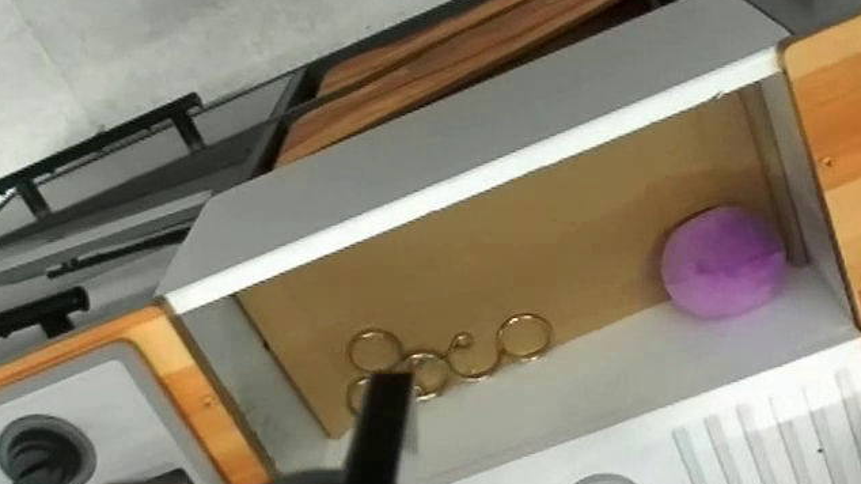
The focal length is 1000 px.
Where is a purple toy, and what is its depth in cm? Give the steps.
Pixel: (724, 261)
Endpoints: (663, 285), (781, 243)
Size in the image = √((781 − 663)² + (285 − 243)²) = 125 px
Actual size ≈ 7.3 cm
Depth = focal length × actual size / size in the image = 1000 × 7.3 / 125 = 58.4 cm
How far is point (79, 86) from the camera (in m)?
1.085
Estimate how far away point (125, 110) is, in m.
1.099
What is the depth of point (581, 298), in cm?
62.0
